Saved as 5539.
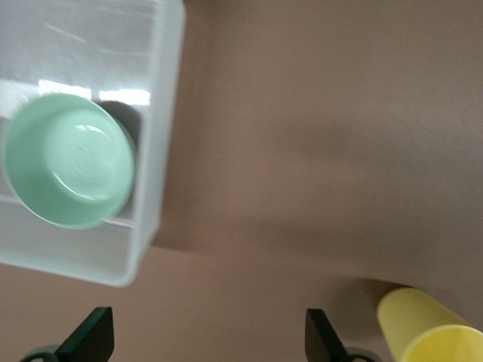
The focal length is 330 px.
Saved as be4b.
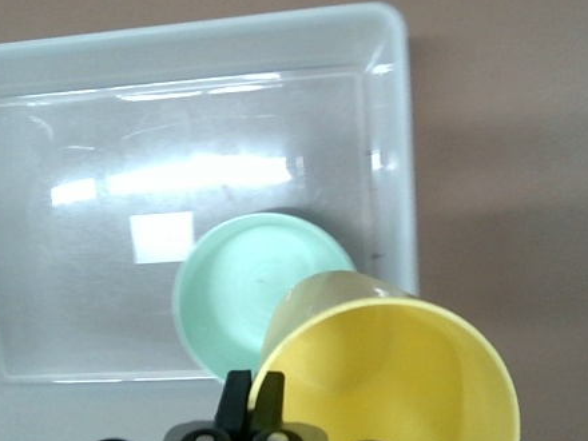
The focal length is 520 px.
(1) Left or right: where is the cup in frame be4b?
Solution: right
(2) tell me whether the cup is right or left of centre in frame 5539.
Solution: right
